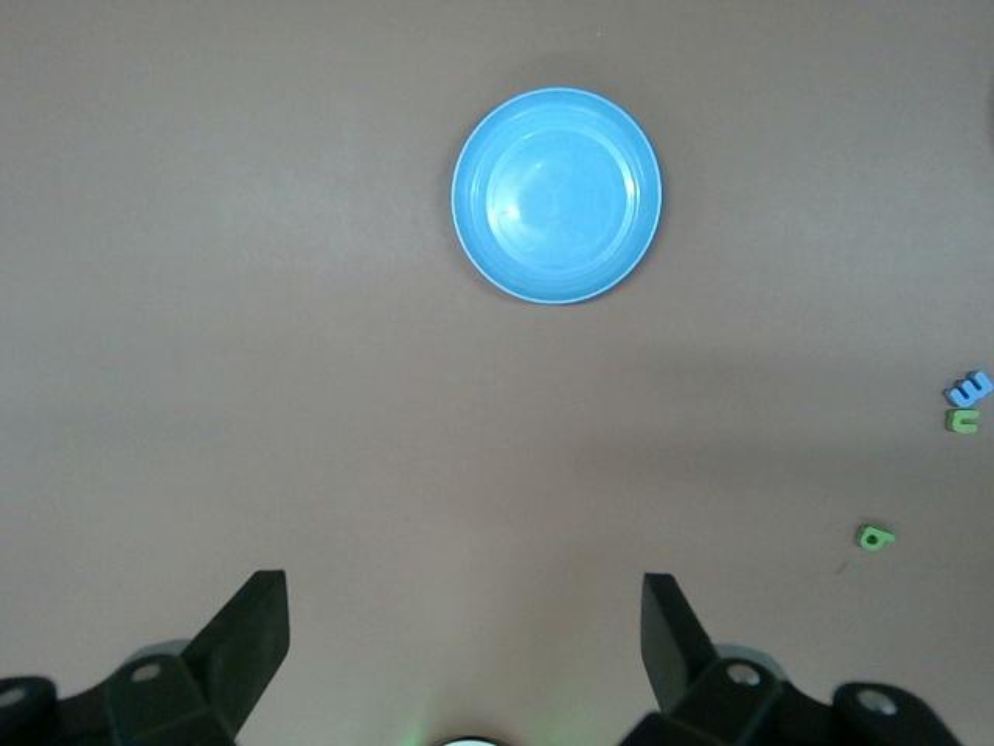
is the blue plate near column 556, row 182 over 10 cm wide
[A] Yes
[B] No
[A]
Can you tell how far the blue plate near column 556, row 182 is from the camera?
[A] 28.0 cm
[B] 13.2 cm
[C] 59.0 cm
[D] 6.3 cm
[C]
